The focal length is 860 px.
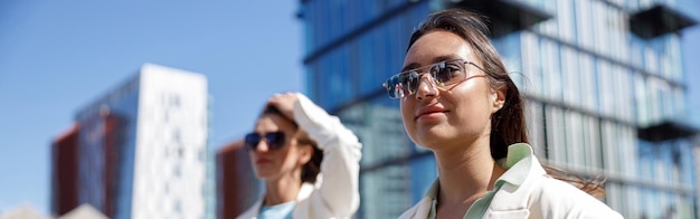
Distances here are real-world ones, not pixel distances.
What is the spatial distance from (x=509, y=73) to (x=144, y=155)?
75.6 metres

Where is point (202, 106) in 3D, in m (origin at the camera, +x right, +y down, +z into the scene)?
(-13.53, -0.26, 79.44)

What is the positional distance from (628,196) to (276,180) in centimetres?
2224

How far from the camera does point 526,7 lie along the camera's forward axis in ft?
72.0

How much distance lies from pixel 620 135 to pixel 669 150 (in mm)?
2015

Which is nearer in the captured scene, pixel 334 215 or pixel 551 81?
pixel 334 215

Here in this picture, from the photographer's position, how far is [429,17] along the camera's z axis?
2.11 metres

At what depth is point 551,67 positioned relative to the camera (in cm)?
2323

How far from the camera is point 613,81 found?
83.0ft

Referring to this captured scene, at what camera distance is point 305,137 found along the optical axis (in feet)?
12.1

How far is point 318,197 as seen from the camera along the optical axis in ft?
10.8

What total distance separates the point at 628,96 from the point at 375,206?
9.03 m

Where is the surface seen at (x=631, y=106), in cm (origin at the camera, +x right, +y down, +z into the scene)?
(838, -8, 2573)

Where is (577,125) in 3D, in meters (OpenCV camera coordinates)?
(6.15, 0.44, 23.31)

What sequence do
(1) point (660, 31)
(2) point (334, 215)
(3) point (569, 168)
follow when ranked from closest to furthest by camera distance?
1. (2) point (334, 215)
2. (3) point (569, 168)
3. (1) point (660, 31)

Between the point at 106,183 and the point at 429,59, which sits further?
the point at 106,183

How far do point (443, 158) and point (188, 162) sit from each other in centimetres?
7640

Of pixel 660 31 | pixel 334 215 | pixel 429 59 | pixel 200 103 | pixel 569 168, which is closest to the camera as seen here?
pixel 429 59

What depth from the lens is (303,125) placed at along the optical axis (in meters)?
3.38

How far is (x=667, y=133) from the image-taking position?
25328 millimetres

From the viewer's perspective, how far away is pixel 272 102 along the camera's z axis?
12.3ft

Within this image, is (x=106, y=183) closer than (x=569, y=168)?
No

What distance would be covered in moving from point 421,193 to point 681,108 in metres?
9.68
